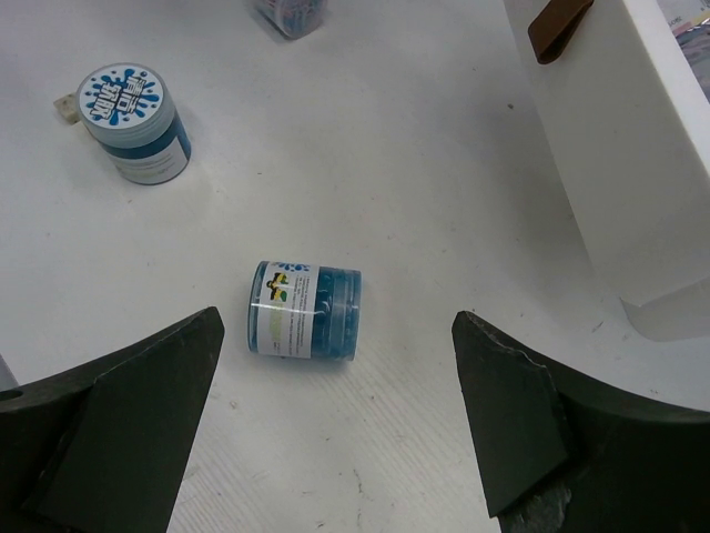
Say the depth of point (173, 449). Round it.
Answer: About 11 centimetres
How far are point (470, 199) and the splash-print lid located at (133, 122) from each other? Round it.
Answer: About 28 centimetres
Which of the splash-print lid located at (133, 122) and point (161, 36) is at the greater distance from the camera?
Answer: Point (161, 36)
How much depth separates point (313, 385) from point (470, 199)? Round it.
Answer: About 7 centimetres
